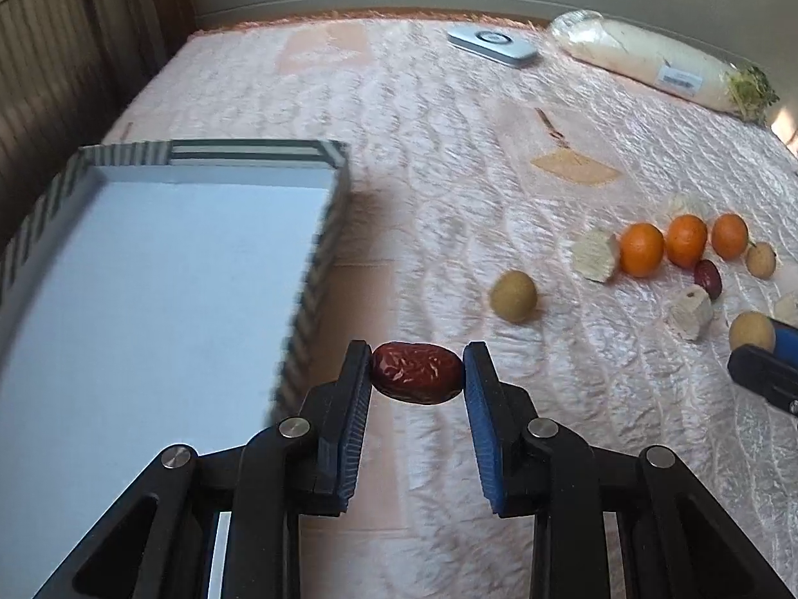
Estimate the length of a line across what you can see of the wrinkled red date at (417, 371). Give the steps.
True span ~ 1.8 cm
Endpoints: (415, 403), (419, 343)
Span in the image = sqrt((419 - 415)**2 + (403 - 343)**2) = 60 px
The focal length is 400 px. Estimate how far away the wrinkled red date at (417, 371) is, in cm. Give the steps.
Depth = focal length * true span / span in the image = 400 * 1.8 / 60 = 12.0 cm
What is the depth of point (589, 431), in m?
0.16
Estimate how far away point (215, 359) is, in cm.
16.8
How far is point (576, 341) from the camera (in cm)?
18.6
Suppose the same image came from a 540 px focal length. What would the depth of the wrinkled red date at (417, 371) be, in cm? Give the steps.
Depth = focal length * true span / span in the image = 540 * 1.8 / 60 = 16.2 cm
